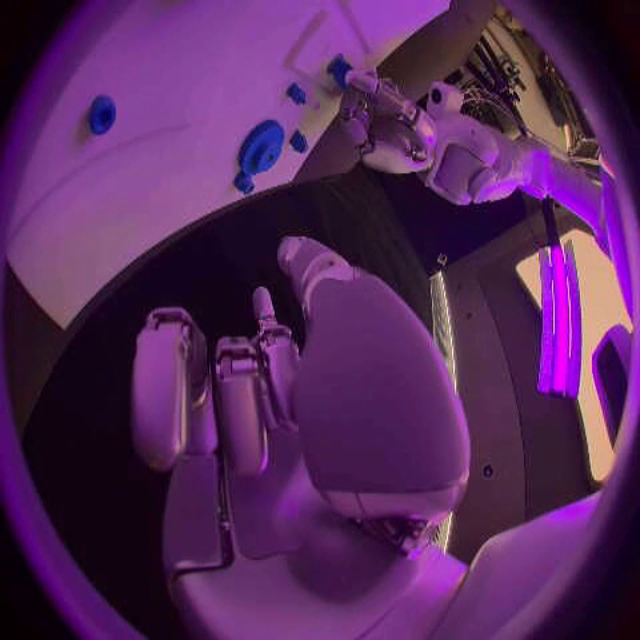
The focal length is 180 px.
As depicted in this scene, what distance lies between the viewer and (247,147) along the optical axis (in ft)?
0.495

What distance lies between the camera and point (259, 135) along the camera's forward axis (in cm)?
14.6

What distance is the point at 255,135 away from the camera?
0.476 ft

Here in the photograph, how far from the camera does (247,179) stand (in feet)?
0.622
